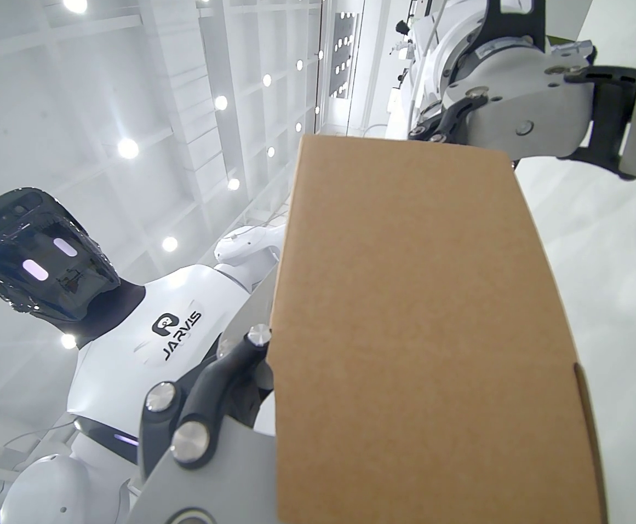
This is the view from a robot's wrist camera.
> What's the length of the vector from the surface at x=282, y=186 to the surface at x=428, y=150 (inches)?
275.6 in.
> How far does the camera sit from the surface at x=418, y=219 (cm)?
7.8 cm.
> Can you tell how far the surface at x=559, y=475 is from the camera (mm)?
47 mm.
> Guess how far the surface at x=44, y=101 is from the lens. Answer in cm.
260.8 cm.
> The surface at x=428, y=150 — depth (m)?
0.095 m.
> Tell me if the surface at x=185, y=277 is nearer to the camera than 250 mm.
No.
